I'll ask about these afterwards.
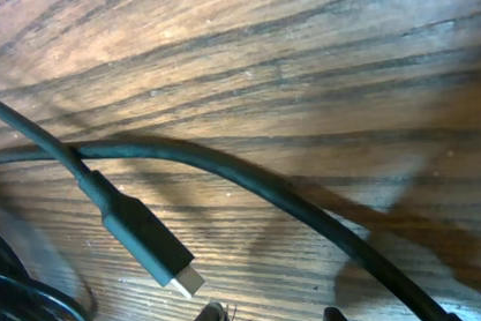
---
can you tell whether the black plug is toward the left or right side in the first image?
left
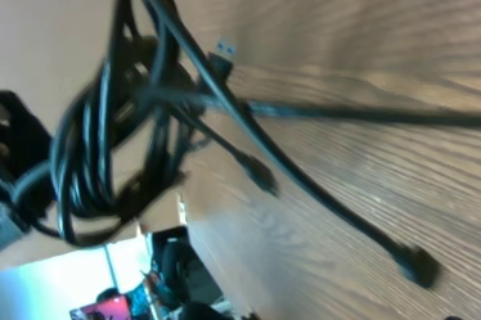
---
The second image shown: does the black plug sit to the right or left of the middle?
right
